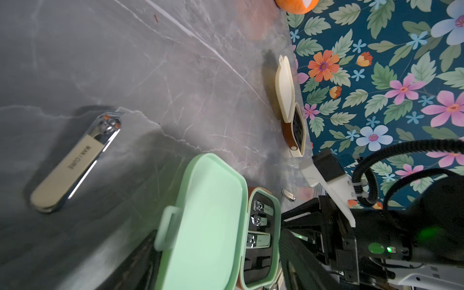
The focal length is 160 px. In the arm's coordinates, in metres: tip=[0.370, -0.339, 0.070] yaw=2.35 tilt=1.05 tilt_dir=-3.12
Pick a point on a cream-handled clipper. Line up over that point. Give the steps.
Cream-handled clipper: at (57, 188)
Where the gripper would land: (188, 228)
Gap right in the image: about -0.069 m
Gap up in the image: about 0.026 m
Image right, in the arm's axes = (cos(yaw), sin(yaw)) = (cos(2.35), sin(2.35)) = (-0.703, 0.711)
Image up, in the arm's axes = (-sin(yaw), cos(yaw)) = (-0.711, -0.703)
Move = gap right * image right + gap up * image up = -0.069 * (-0.703, 0.711) + 0.026 * (-0.711, -0.703) = (0.030, -0.067) m
Goal = tip + move = (0.370, -0.339) + (0.030, -0.067) = (0.400, -0.406) m
Distance to move = sqrt(0.030^2 + (-0.067)^2) = 0.073 m
Lined up already (within 0.02 m)? 0.073 >= 0.02, so no
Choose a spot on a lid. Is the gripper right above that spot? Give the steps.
Lid: at (284, 81)
Where the gripper would land: (188, 228)
Gap right in the image: about 0.212 m
Gap up in the image: about 0.212 m
Image right, in the arm's axes = (cos(yaw), sin(yaw)) = (cos(2.35), sin(2.35)) = (-0.703, 0.711)
Image up, in the arm's axes = (-sin(yaw), cos(yaw)) = (-0.711, -0.703)
Move = gap right * image right + gap up * image up = 0.212 * (-0.703, 0.711) + 0.212 * (-0.711, -0.703) = (-0.300, 0.002) m
Goal = tip + move = (0.370, -0.339) + (-0.300, 0.002) = (0.070, -0.337) m
Distance to move = sqrt((-0.300)^2 + 0.002^2) = 0.300 m
Lined up (within 0.02 m)? 0.300 >= 0.02, so no
